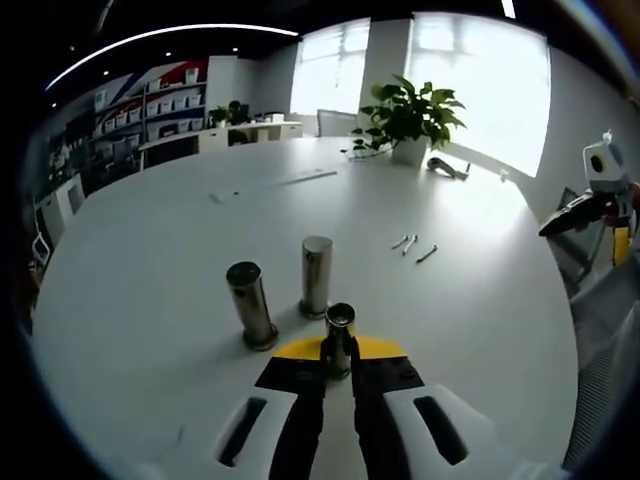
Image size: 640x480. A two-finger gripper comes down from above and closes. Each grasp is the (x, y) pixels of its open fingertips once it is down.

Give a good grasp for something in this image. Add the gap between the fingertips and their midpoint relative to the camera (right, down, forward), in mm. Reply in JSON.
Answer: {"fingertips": [[221, 316], [284, 300]], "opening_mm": 43, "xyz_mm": [-51, 40, 120]}

